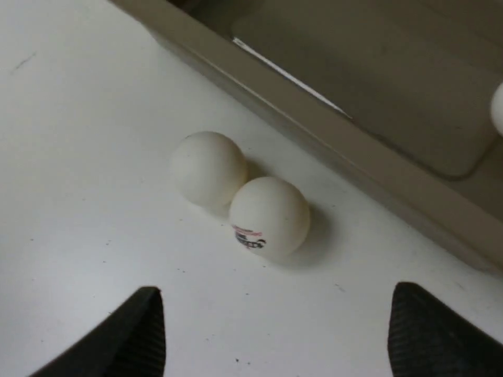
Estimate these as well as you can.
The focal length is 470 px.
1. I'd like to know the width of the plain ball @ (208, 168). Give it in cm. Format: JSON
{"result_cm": 3.9}
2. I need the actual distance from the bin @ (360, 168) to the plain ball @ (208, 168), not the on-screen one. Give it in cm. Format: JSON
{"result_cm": 9.0}
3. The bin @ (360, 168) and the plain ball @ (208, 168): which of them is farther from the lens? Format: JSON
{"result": "plain ball"}
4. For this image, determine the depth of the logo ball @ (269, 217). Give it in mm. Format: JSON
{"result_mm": 223}
